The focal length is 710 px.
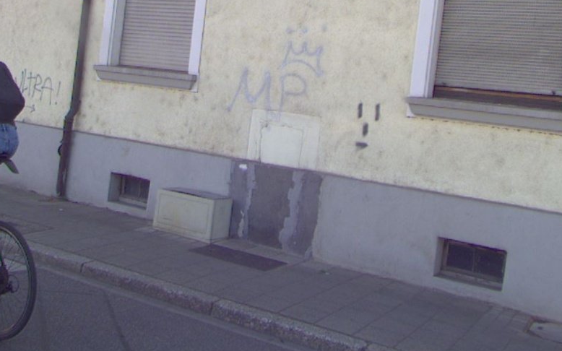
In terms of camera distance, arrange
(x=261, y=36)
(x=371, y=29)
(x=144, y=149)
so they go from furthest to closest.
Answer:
(x=144, y=149), (x=261, y=36), (x=371, y=29)

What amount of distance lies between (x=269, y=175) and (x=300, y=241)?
75 cm

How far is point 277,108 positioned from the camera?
7.57m

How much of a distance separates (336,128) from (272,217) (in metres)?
1.11

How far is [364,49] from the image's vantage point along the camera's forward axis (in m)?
7.11

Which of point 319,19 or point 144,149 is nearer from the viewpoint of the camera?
point 319,19

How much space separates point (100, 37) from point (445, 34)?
4.26 metres

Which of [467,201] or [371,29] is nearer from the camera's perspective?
[467,201]

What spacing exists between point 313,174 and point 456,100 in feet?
5.18

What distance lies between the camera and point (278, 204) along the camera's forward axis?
750 centimetres

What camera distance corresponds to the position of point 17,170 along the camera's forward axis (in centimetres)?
425

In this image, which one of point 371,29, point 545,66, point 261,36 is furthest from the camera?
point 261,36

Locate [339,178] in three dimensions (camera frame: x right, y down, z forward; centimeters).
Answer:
(58, 2, 722)

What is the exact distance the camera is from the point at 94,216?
816 cm

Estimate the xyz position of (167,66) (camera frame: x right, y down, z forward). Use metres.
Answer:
(-1.36, -1.25, 8.44)

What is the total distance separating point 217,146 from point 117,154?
139 centimetres

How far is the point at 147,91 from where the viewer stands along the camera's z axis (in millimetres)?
8397

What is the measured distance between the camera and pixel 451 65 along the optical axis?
270 inches

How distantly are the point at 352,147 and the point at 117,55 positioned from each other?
3354mm

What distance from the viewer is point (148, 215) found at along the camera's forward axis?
830 centimetres

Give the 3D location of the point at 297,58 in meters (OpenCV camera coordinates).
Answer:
(0.17, -1.19, 7.45)

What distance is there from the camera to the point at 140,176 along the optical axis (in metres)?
8.34
